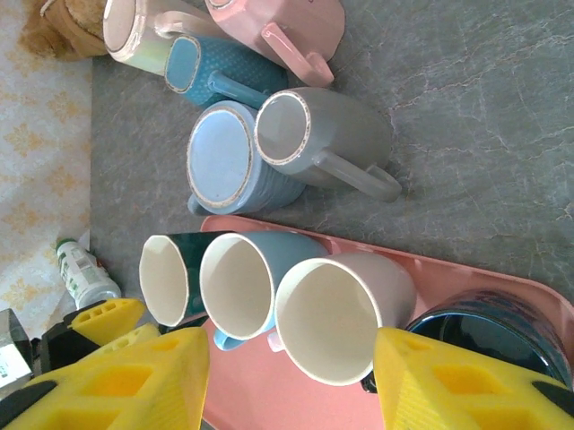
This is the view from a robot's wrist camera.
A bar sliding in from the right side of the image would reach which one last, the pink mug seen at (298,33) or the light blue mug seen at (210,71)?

the light blue mug

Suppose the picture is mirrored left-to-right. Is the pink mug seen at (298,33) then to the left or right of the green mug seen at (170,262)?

left

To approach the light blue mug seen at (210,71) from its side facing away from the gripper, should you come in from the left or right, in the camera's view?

left

